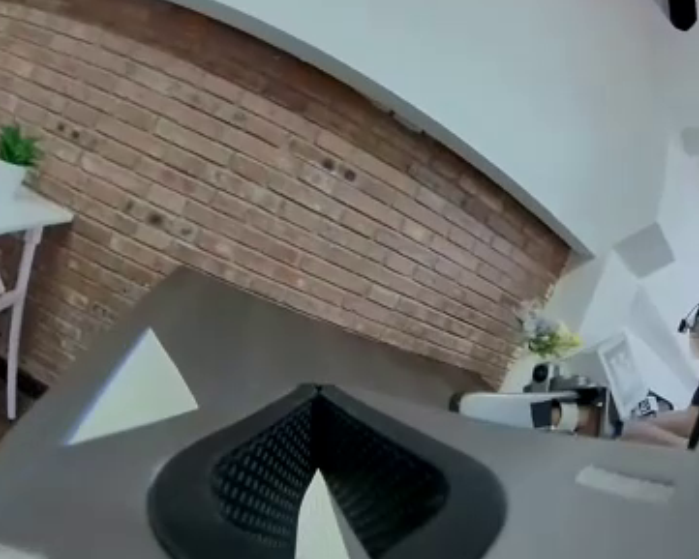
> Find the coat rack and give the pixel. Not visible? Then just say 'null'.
null
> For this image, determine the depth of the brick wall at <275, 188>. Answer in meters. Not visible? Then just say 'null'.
0.749
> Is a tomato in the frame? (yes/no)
no
